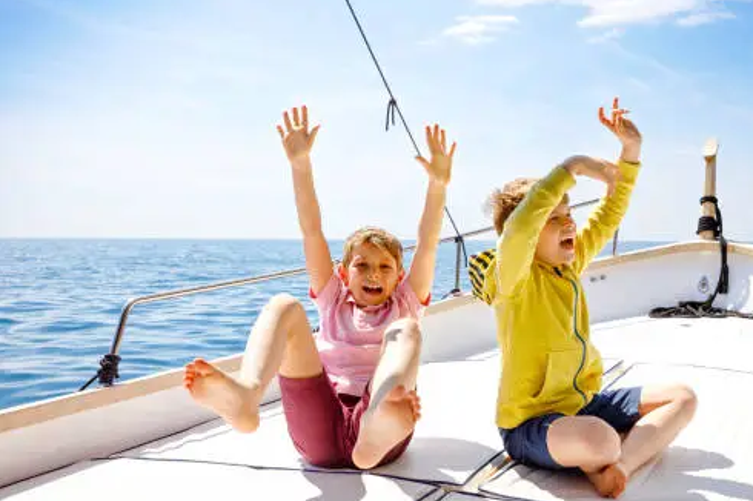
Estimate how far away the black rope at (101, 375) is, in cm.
205.7
